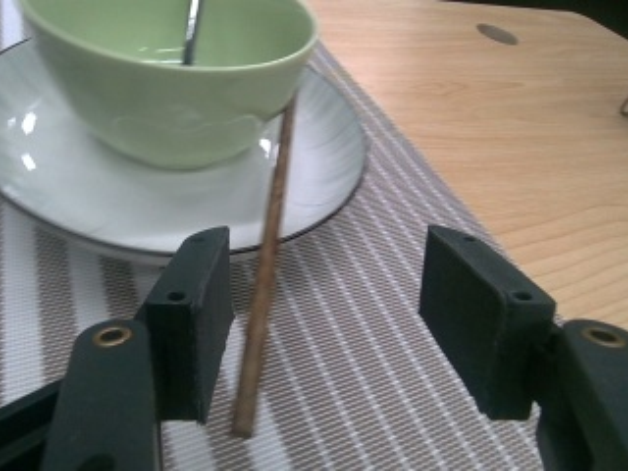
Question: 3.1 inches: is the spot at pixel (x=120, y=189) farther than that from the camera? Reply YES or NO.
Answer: YES

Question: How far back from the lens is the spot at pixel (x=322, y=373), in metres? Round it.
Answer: Maybe 0.16 metres.

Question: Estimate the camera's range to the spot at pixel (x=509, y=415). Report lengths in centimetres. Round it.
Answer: I'd estimate 8 centimetres.

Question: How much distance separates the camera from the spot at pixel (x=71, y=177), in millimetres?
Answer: Approximately 179 millimetres.

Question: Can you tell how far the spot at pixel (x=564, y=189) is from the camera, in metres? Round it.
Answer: Roughly 0.30 metres from the viewpoint.

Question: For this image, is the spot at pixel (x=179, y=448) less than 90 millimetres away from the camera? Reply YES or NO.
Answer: NO

